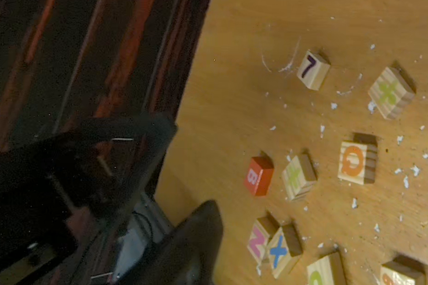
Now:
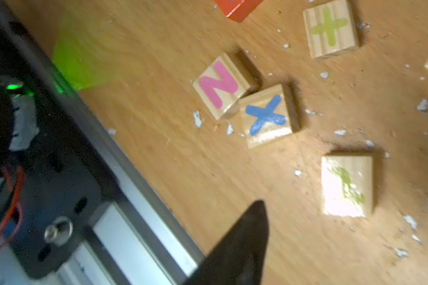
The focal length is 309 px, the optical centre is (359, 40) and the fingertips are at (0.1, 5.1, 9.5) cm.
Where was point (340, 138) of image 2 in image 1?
[321, 250]
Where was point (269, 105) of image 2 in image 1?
[278, 243]
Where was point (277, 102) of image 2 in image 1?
[281, 239]
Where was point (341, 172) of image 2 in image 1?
[315, 274]
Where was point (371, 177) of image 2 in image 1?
[332, 270]
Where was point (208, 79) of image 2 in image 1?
[252, 240]
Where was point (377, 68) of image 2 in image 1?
[328, 189]
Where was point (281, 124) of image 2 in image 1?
[285, 254]
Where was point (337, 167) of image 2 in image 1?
[313, 271]
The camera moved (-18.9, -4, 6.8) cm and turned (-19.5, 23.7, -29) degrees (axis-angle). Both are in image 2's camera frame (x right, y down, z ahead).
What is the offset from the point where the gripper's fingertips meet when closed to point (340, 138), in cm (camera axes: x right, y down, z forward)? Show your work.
Same point in image 1: (321, 250)
Lens distortion: small
Without the rotation = (321, 250) rotated by (19.5, -23.7, 29) degrees = (114, 73)
Parallax in x = 114 - 340 = -226 px
Pixels from centre = 114 - 359 = -245 px
Depth = (focal length * move right - pixels from centre * move ahead) / parallax = (309 * (-18.9) - (-245) * 6.8) / (-226) = (-5840.1 - (-1666)) / (-226) = -4174.1 / (-226) = 18.5 cm
Right of the camera: about -1.2 cm
Down from the camera: about 5.5 cm
From the fingertips = (right, down, depth) - fingertips = (-1.2, 5.5, 18.5) - (0.1, 5.1, 9.5) = (-1.3, 0.4, 9.0) cm
Would closing now pinch that exact spot? no
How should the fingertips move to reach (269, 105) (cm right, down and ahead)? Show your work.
Same point in image 1: (278, 243)
Lens distortion: small
Without the rotation = (278, 243) rotated by (19.5, -23.7, 29) degrees = (60, 49)
Parallax in x = 60 - 269 = -209 px
Pixels from centre = 60 - 359 = -299 px
Depth = (focal length * move right - pixels from centre * move ahead) / parallax = (309 * (-18.9) - (-299) * 6.8) / (-209) = (-5840.1 - (-2033.2)) / (-209) = -3806.9 / (-209) = 18.2 cm
Right of the camera: about -5.3 cm
Down from the camera: about 3.6 cm
From the fingertips = (right, down, depth) - fingertips = (-5.3, 3.6, 18.2) - (0.1, 5.1, 9.5) = (-5.4, -1.5, 8.7) cm
Would closing now pinch that exact spot? no
